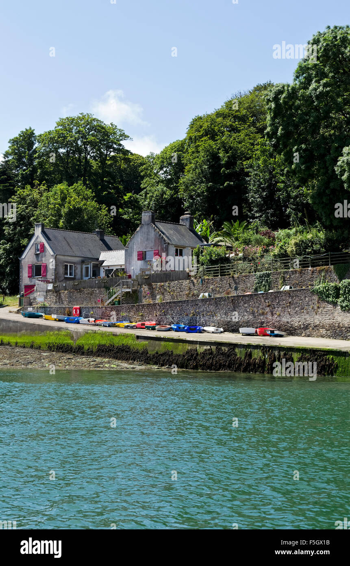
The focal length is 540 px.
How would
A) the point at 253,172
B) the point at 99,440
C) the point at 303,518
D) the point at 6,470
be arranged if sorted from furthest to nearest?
the point at 253,172 → the point at 99,440 → the point at 6,470 → the point at 303,518

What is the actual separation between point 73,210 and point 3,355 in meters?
32.0

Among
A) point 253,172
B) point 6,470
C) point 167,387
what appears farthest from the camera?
point 253,172

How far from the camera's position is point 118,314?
4434 centimetres

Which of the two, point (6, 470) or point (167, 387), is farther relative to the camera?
point (167, 387)

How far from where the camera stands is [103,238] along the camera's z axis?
65062mm

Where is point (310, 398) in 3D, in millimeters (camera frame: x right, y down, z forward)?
(5881, 4974, 23281)

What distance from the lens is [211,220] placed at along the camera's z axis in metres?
63.8

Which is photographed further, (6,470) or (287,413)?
(287,413)

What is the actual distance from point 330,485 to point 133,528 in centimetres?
497

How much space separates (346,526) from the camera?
34.5ft

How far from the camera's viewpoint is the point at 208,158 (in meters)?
62.6

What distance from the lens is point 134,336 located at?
3578 cm

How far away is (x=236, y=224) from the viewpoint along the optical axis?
5369 cm

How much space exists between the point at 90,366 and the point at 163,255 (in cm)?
1904

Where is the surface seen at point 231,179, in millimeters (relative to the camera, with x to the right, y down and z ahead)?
(6514, -12012, 62406)

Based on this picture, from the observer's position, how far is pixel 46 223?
217ft

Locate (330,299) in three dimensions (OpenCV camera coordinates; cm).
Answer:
(949, 101, 3284)

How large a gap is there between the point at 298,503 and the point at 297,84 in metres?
29.2

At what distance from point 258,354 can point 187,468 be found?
55.8 feet

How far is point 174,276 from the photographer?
145ft

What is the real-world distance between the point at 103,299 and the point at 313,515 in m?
38.7

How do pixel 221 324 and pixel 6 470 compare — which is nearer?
pixel 6 470
